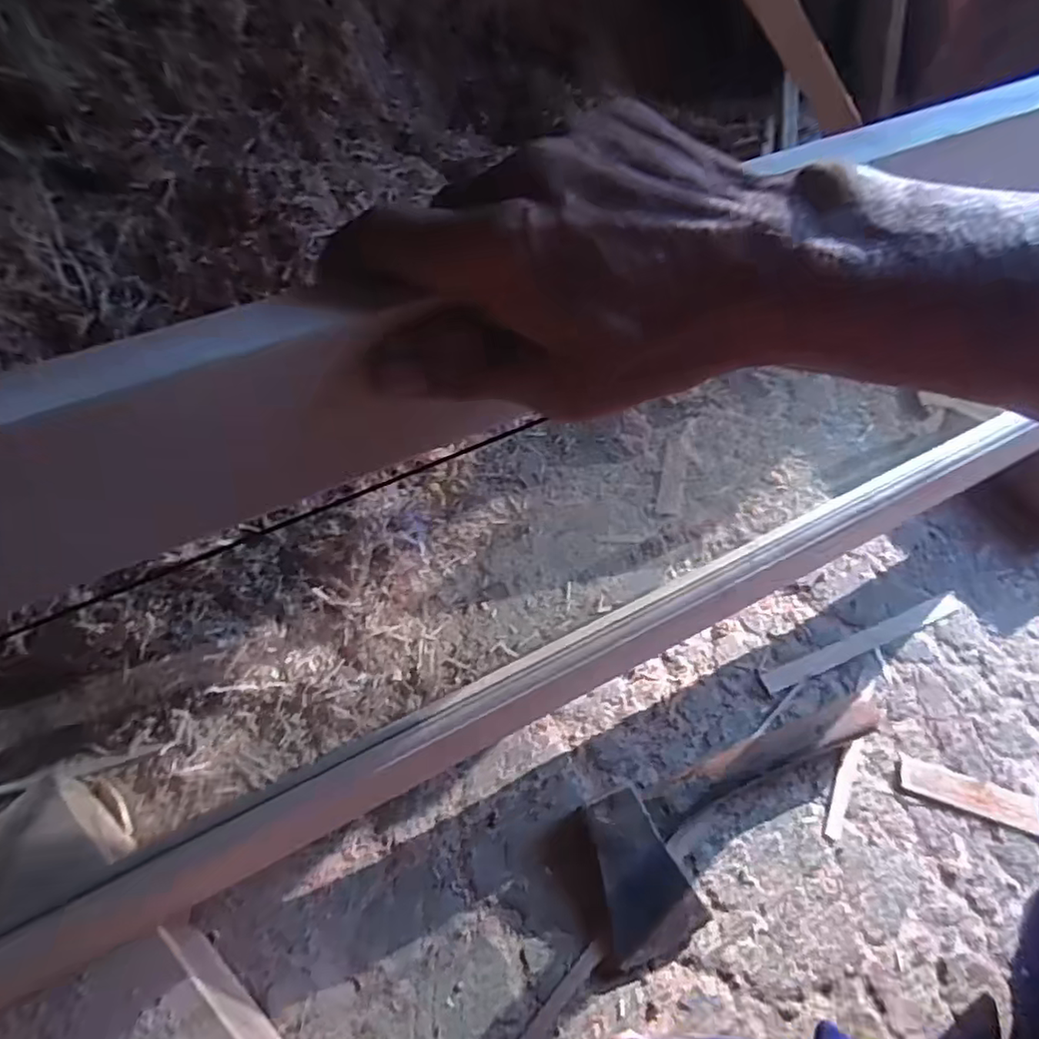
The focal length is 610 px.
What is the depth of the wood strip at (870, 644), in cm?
60.2
